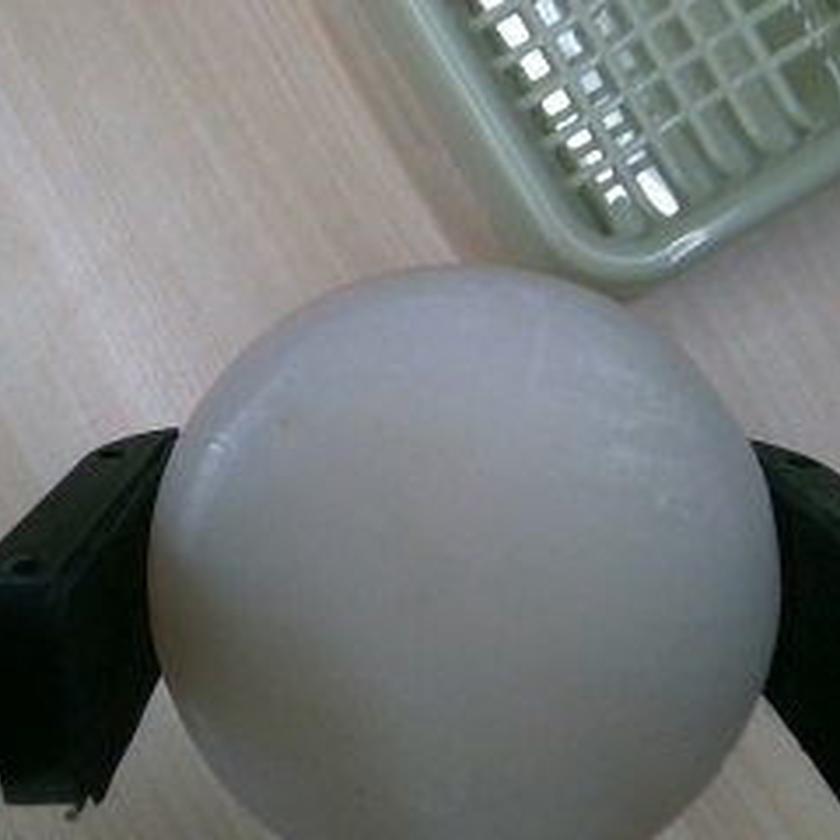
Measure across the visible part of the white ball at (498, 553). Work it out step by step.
True size ≈ 6.4 cm
Edges: (152, 553), (775, 553)
Apparent size = 775 − 152 = 623 px
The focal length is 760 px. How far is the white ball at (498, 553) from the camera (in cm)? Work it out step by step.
Distance from the camera = focal length × true size ÷ apparent size = 760 × 6.4 ÷ 623 = 7.8 cm
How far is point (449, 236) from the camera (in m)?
0.177
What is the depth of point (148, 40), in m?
0.181
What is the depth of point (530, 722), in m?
0.074
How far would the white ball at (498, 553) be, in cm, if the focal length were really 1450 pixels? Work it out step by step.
Distance from the camera = focal length × true size ÷ apparent size = 1450 × 6.4 ÷ 623 = 14.9 cm
